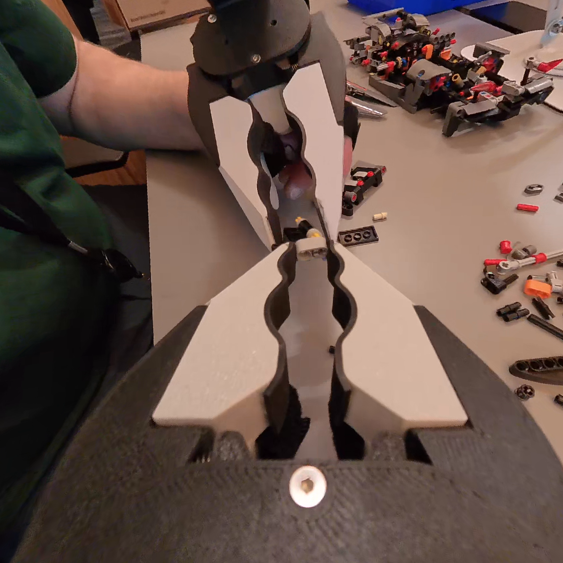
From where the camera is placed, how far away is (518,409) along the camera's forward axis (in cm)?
6.1

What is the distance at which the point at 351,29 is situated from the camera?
538mm

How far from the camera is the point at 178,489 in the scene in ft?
0.169

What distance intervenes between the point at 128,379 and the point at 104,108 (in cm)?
37.7

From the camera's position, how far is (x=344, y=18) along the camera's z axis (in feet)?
1.896

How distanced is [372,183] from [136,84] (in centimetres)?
26.6

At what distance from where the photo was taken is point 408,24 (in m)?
0.399

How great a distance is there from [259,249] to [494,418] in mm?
220

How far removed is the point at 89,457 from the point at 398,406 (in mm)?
60

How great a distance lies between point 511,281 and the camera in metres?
0.201

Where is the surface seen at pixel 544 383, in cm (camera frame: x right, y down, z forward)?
(15.4, 5.9, 16.5)

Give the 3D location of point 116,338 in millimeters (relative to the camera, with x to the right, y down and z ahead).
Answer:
(-156, 55, 317)

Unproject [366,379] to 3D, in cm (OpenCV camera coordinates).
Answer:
(2.0, 2.3, 7.0)

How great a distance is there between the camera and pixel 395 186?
11.15 inches

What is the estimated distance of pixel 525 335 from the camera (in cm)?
18.3

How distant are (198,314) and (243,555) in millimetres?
60

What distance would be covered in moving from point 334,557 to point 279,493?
1.1 cm

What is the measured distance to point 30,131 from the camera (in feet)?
0.813
